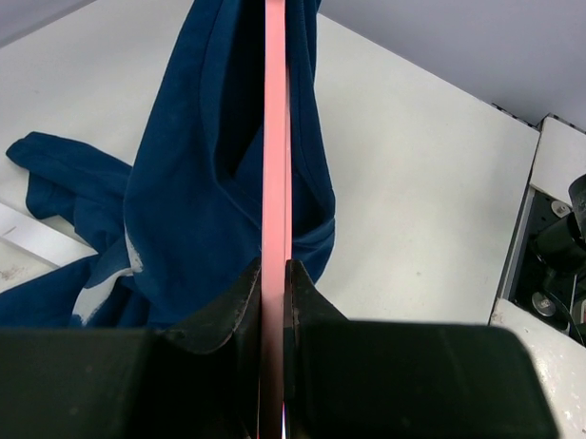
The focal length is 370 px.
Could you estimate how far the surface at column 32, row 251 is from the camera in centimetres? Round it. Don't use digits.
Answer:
thirty-four centimetres
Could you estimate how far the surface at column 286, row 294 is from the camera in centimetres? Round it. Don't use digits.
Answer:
eleven centimetres
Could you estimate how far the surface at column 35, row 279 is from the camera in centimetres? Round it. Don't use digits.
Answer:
thirty-one centimetres
